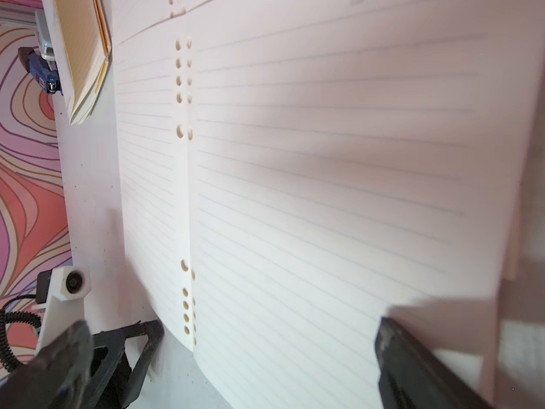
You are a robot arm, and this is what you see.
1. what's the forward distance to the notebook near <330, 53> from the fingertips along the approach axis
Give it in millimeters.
roughly 49 millimeters
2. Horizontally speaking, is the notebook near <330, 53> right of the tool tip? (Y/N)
Y
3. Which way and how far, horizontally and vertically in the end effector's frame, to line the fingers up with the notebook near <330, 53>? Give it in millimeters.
32 millimeters right, 75 millimeters up
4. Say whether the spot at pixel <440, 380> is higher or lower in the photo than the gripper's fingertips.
lower
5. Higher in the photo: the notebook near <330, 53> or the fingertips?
the notebook near <330, 53>
